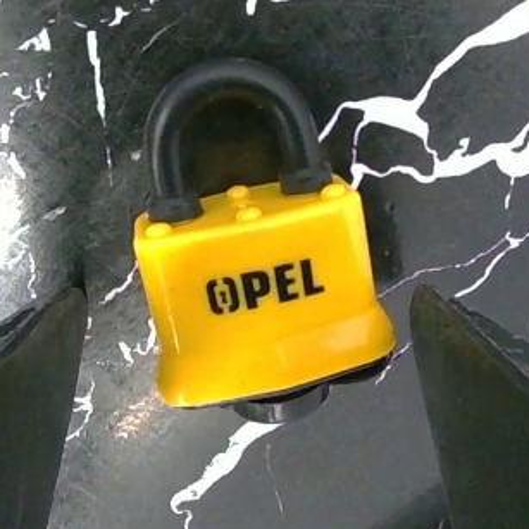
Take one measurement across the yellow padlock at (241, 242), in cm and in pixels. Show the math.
True size: about 4.3 cm
Endpoints: (138, 268), (362, 212)
Apparent size = sqrt((362 - 138)^2 + (268 - 212)^2) = 231 px
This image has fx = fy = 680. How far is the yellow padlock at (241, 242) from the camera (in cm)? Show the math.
Depth = focal length * true size / apparent size = 680 * 4.3 / 231 = 12.7 cm
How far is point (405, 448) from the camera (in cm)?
17.9
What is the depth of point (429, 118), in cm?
14.6
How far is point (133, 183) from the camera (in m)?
0.144
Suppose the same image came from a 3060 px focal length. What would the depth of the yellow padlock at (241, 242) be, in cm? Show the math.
Depth = focal length * true size / apparent size = 3060 * 4.3 / 231 = 57.0 cm
